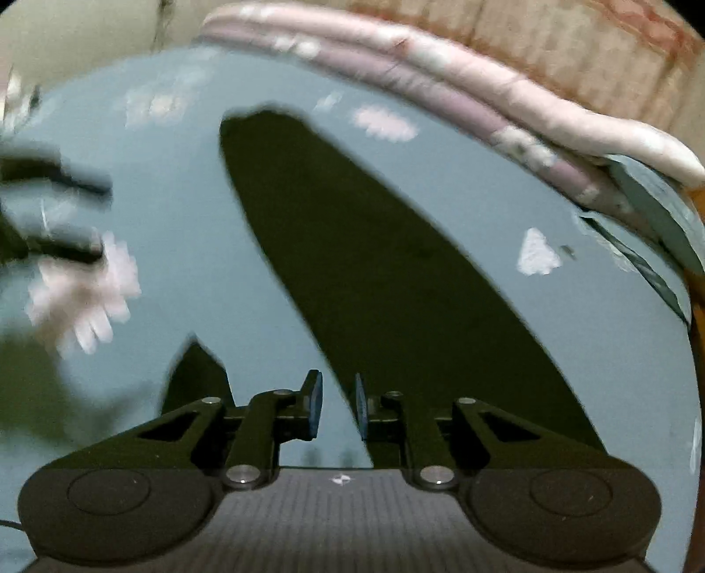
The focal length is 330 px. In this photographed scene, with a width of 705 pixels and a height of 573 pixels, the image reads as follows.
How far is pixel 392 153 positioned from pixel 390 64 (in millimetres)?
434

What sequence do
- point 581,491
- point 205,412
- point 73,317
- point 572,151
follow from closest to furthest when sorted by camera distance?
point 581,491
point 205,412
point 73,317
point 572,151

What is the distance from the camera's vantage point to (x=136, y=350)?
234 mm

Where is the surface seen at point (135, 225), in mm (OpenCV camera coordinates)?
(-235, -90, 312)

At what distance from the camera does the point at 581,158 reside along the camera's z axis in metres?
0.568

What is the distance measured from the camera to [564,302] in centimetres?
37.6

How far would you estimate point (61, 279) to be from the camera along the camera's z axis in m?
0.250

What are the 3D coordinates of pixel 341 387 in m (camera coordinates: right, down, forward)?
(-0.001, 0.065, 0.252)

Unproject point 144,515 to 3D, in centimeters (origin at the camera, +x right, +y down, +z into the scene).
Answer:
(-3.1, 3.3, 3.7)

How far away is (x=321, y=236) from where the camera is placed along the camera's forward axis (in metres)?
0.340

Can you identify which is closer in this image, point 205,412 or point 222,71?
point 205,412

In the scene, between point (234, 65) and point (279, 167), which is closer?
point (279, 167)

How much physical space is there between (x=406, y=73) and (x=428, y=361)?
77.4 cm

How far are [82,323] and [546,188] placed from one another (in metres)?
0.845

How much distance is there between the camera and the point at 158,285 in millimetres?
274

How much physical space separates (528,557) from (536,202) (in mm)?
663

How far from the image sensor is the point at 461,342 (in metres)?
0.295

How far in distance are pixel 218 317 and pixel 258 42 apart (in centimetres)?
108.7

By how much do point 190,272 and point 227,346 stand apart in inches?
3.54

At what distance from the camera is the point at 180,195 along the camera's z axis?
1.155ft

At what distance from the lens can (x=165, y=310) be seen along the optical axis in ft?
0.857

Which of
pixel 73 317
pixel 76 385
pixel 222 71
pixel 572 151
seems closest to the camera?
pixel 76 385

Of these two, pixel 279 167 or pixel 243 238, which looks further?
pixel 279 167
